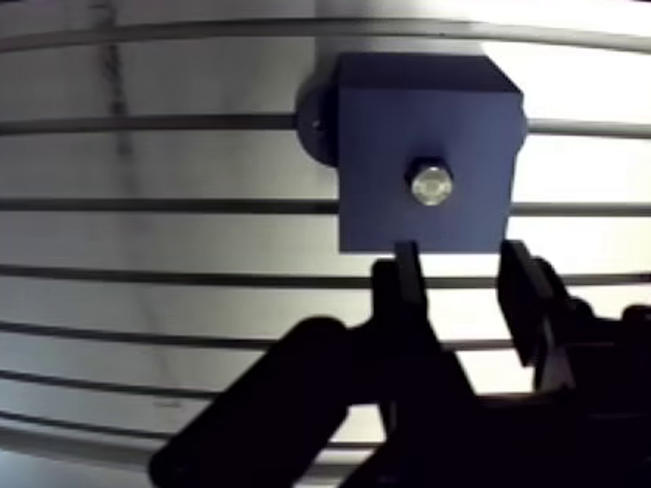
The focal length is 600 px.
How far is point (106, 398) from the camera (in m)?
0.40
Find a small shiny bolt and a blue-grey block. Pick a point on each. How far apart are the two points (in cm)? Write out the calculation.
Small shiny bolt: pixel (429, 175), depth ≈ 23.9 cm
Blue-grey block: pixel (429, 106), depth ≈ 23.3 cm
Gap across the image ≈ 2.7 cm
Depth gap = 23.9 - 23.3 = 0.6 cm
Distance = √(gap across the image² + depth gap²) = √(2.7² + 0.6²) = 2.8 cm
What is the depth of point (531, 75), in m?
0.30
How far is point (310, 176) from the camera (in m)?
0.32
